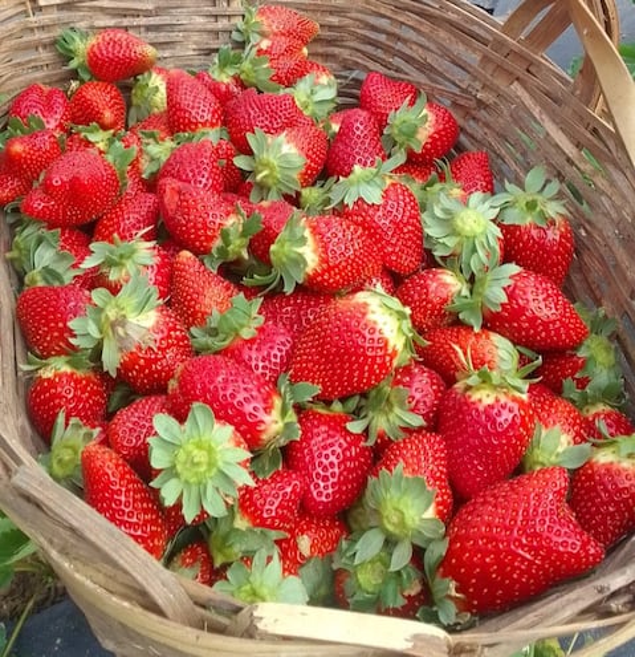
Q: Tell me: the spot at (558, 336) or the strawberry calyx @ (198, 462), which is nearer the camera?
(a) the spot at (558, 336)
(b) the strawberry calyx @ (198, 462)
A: b
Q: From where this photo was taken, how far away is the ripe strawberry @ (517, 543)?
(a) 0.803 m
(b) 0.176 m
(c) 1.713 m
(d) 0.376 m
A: d
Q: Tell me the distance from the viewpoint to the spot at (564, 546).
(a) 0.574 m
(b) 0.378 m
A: b
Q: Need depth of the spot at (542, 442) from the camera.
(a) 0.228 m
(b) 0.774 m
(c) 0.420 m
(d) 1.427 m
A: c
